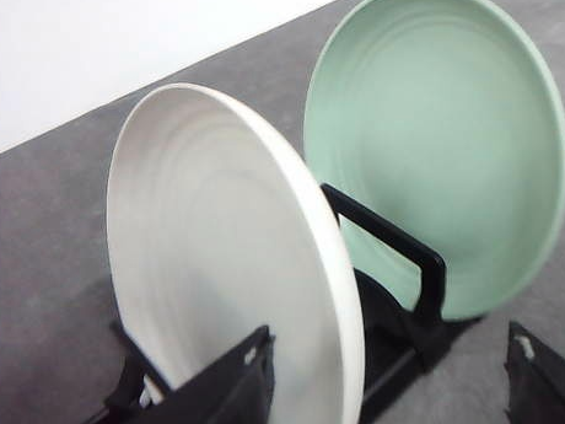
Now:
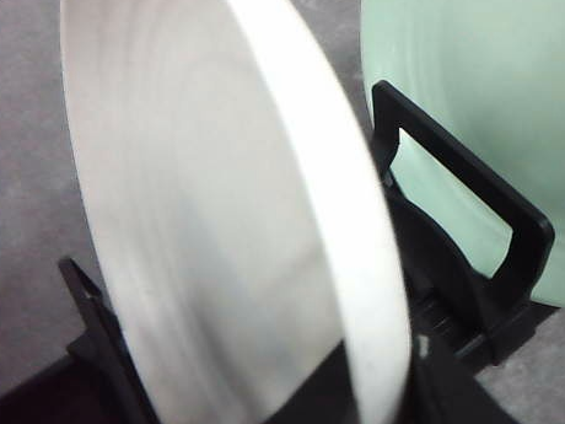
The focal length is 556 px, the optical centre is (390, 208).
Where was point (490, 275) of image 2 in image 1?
[412, 309]
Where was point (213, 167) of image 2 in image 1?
[220, 242]
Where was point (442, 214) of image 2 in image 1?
[376, 272]
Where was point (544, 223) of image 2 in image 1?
[439, 260]
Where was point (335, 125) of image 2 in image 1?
[306, 188]
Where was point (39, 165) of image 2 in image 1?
[53, 280]
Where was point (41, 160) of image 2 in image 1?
[54, 276]
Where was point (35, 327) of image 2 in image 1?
[65, 400]
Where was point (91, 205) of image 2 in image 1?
[117, 292]
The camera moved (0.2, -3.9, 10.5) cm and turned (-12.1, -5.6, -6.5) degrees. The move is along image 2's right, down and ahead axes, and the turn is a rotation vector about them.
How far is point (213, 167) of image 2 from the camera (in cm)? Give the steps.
Match in image 1: (220, 242)
Lens distortion: small
Corrected for the turn = (220, 242) rotated by (12.1, 5.6, 6.5) degrees = (280, 108)
Parallax in x = 280 - 213 = 67 px
Pixels from centre = 280 - 390 = -110 px
Depth = (focal length * move right - pixels from centre * move ahead) / parallax = (556 * 0.2 - (-110) * 10.5) / 67 = (111.2 - (-1155)) / 67 = 1266.2 / 67 = 18.9 cm
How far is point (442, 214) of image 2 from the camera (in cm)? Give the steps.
Match in image 1: (376, 272)
Lens distortion: small
Corrected for the turn = (376, 272) rotated by (12.1, 5.6, 6.5) degrees = (430, 155)
Parallax in y = 155 - 214 = -59 px
Pixels from centre = 155 - 208 = -53 px
Depth = (focal length * move down - pixels from centre * move ahead) / parallax = (556 * (-3.9) - (-53) * 10.5) / (-59) = (-2168.4 - (-556.5)) / (-59) = -1611.9 / (-59) = 27.3 cm
